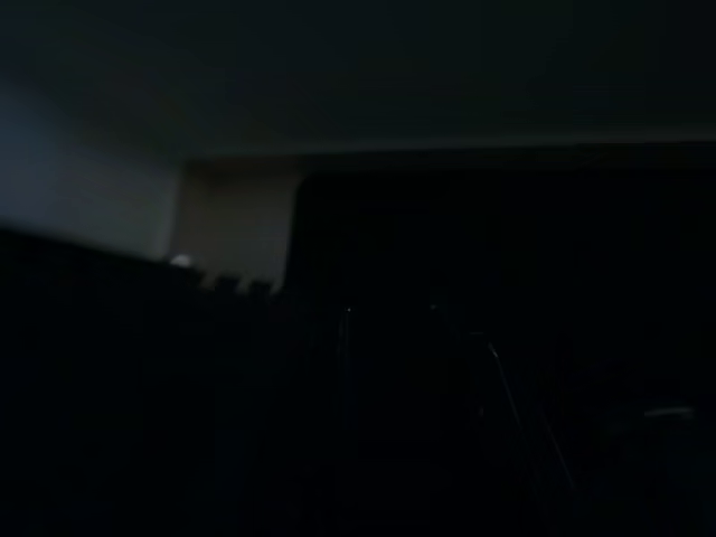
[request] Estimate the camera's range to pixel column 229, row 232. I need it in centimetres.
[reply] Roughly 85.5 centimetres
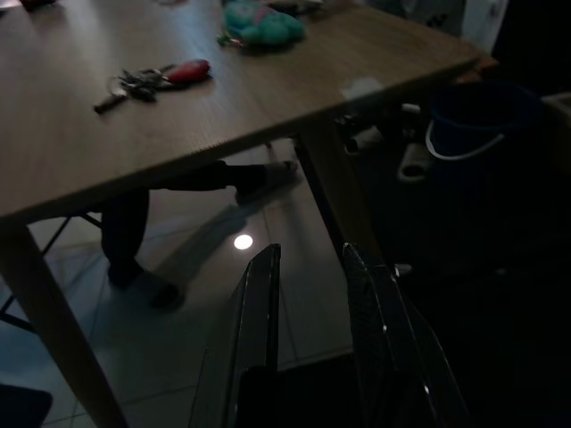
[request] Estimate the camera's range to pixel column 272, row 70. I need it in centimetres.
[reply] Roughly 38.7 centimetres
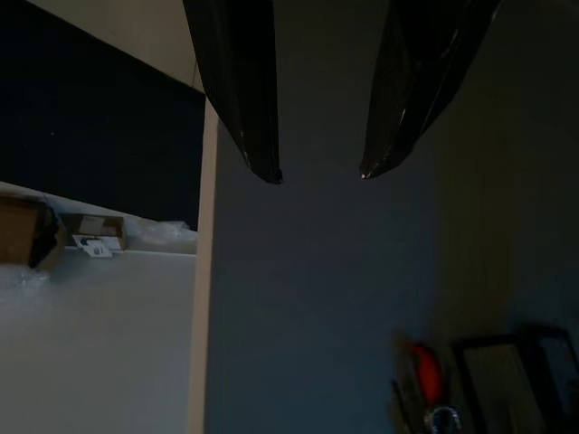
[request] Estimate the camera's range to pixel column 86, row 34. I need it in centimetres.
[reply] Roughly 88.5 centimetres
